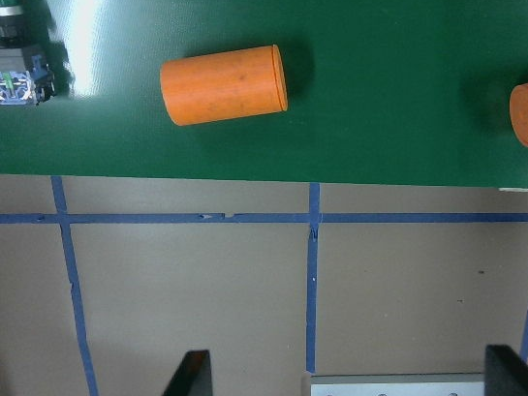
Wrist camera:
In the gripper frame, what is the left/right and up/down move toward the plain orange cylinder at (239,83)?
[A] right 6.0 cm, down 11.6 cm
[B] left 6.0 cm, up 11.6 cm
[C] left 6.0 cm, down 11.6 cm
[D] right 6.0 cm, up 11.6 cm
[B] left 6.0 cm, up 11.6 cm
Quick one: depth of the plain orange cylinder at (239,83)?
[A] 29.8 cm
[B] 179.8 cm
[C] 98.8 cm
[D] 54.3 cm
[A] 29.8 cm
